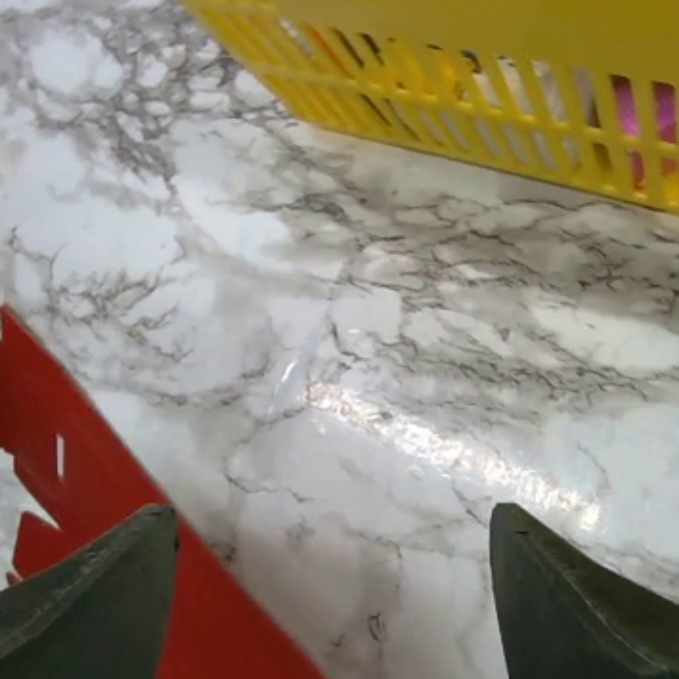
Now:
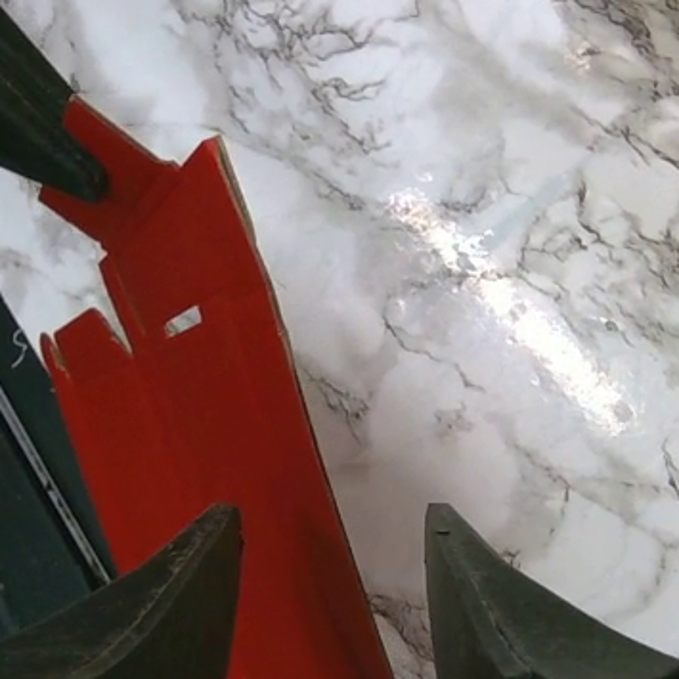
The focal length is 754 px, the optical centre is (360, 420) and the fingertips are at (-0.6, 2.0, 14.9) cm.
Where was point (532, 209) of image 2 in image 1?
[305, 355]
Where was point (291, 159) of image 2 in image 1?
[126, 387]
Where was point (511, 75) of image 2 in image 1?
[261, 270]
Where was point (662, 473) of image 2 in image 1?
[459, 507]
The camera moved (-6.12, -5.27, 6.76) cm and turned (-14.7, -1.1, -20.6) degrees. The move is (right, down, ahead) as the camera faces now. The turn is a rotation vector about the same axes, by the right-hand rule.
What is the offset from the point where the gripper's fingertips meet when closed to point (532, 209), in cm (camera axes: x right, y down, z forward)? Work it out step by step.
In image 1: (305, 355)
Lens distortion: small
Without the rotation = (305, 355) rotated by (14.7, 1.1, 20.6) degrees = (380, 142)
Shift in x = 380 − 532 = -152 px
Pixels from centre = 380 − 360 = 20 px
Depth = (focal length × move right − pixels from centre × move ahead) / shift = (754 × (-6.12) − 20 × 6.76) / (-152) = (-4614.48 − 135.2) / (-152) = -4749.68 / (-152) = 31.2 cm
Right of the camera = (x − centre x) × depth / focal length = (532 − 360) × 31.2 / 754 = 7.1 cm
Down from the camera = (y − centre y) × depth / focal length = (209 − 420) × 31.2 / 754 = -8.7 cm
From the fingertips = (right, down, depth) − fingertips = (7.1, -8.7, 31.2) − (-0.6, 2.0, 14.9) = (7.7, -10.7, 16.3) cm
Is that point where the fingertips would close? no
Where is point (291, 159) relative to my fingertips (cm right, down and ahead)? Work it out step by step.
In image 1: (126, 387)
Lens distortion: small
Without the rotation = (126, 387) rotated by (14.7, 1.1, 20.6) degrees = (192, 107)
Shift in x = 192 − 291 = -99 px
Pixels from centre = 192 − 360 = -168 px
Depth = (focal length × move right − pixels from centre × move ahead) / shift = (754 × (-6.12) − (-168) × 6.76) / (-99) = (-4614.48 − (-1135.68)) / (-99) = -3478.8 / (-99) = 35.1 cm
Right of the camera = (x − centre x) × depth / focal length = (291 − 360) × 35.1 / 754 = -3.2 cm
Down from the camera = (y − centre y) × depth / focal length = (159 − 420) × 35.1 / 754 = -12.2 cm
From the fingertips = (right, down, depth) − fingertips = (-3.2, -12.2, 35.1) − (-0.6, 2.0, 14.9) = (-2.6, -14.2, 20.2) cm
Is that point where the fingertips would close? no
